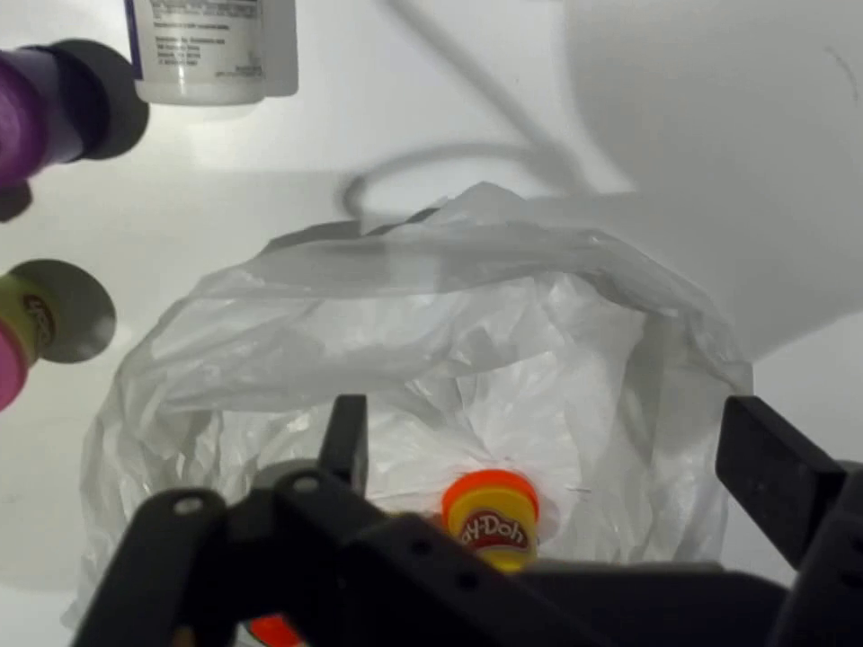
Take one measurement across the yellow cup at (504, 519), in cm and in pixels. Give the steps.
Actual span ~ 5.2 cm
Edge pixels: (453, 482), (538, 543)
Span in the image = sqrt((538 - 453)**2 + (543 - 482)**2) = 105 px
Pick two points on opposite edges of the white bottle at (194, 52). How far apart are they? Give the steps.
Actual span ~ 4.3 cm
Edge pixels: (132, 52), (261, 52)
Span in the image = 261 - 132 = 129 px
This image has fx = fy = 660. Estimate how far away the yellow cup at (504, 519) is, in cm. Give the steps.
Distance = focal length * actual span / span in the image = 660 * 5.2 / 105 = 32.7 cm
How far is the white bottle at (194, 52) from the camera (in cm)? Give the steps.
Distance = focal length * actual span / span in the image = 660 * 4.3 / 129 = 22.0 cm
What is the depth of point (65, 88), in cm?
24.4
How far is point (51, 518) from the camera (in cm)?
35.1
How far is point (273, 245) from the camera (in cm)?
29.7
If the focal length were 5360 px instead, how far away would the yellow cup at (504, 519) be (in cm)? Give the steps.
Distance = focal length * actual span / span in the image = 5360 * 5.2 / 105 = 265.4 cm
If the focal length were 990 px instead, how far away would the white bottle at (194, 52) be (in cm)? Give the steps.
Distance = focal length * actual span / span in the image = 990 * 4.3 / 129 = 33.0 cm
